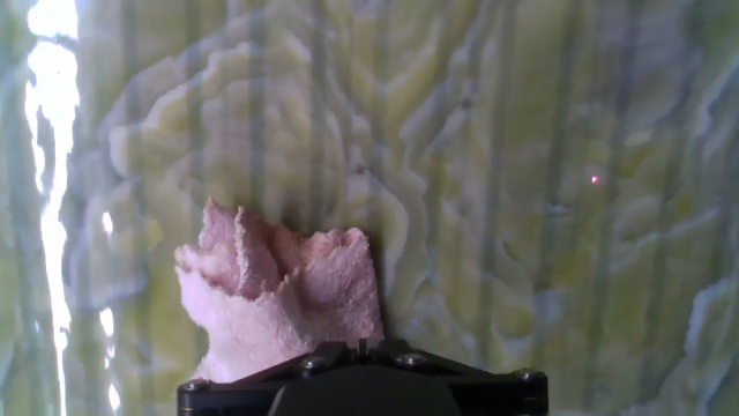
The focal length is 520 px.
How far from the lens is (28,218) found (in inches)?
13.82

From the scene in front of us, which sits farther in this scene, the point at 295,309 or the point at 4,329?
the point at 4,329

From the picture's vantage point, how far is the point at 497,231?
357mm

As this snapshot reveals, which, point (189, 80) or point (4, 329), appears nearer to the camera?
point (189, 80)

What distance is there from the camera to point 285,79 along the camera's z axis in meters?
0.336

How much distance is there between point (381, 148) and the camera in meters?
0.345

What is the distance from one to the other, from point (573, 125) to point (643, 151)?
5.1 centimetres

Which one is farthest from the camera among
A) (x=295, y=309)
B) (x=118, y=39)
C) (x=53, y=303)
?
(x=53, y=303)

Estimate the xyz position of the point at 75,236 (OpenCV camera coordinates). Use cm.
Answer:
(-20.1, 2.2, 35.4)

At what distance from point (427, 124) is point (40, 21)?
0.252 m

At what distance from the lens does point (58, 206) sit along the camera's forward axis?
1.147 ft

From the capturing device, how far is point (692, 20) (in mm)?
332

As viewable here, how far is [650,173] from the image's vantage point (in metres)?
0.351

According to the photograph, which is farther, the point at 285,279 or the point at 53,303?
the point at 53,303

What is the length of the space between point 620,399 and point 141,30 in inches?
16.27

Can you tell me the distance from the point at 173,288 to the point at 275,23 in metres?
0.190

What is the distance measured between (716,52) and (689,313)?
7.00 inches

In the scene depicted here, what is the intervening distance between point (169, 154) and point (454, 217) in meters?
0.194

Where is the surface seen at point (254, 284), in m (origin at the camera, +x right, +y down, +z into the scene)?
(-0.067, 0.046, 0.297)

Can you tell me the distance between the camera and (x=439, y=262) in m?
0.360

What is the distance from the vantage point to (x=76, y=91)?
13.22 inches

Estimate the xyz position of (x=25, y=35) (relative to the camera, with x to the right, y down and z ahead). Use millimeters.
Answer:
(-219, -106, 329)

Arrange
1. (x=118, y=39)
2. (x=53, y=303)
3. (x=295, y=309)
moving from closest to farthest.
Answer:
(x=295, y=309) → (x=118, y=39) → (x=53, y=303)
